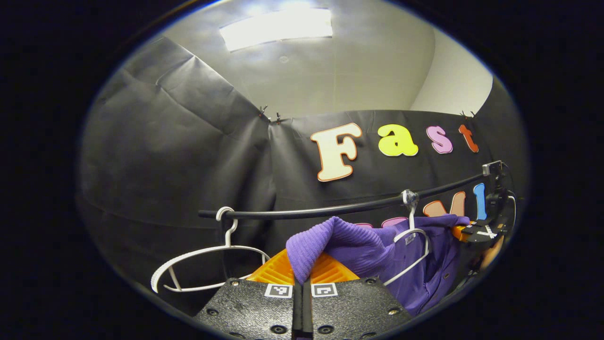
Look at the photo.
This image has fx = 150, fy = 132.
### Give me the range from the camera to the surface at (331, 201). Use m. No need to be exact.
0.63m.

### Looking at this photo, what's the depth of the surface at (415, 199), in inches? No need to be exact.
9in.

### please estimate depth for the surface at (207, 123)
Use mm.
422mm.

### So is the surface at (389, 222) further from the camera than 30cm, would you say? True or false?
True.

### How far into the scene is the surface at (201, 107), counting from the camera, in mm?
395mm.

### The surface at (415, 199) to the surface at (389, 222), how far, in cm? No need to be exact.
38cm.

